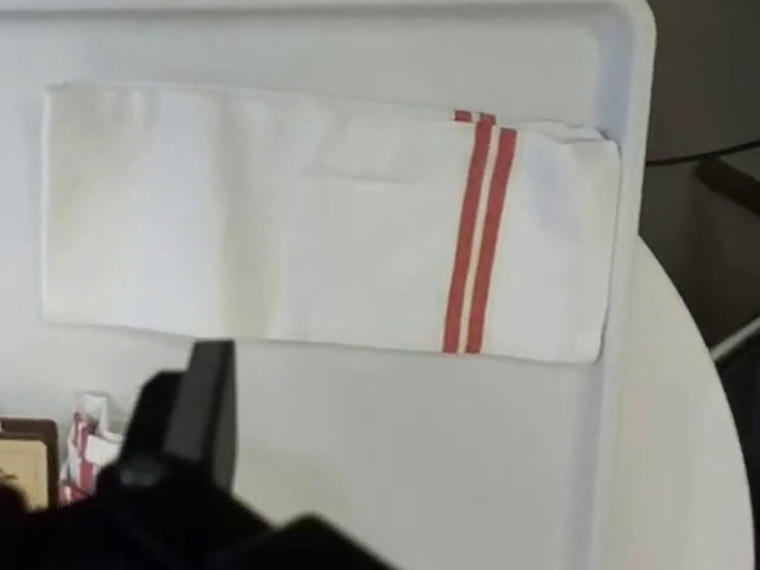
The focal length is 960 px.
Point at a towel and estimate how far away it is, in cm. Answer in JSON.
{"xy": [311, 223], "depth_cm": 57.4}
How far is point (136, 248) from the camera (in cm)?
57.2
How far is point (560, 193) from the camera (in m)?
0.563
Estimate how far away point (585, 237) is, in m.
0.556
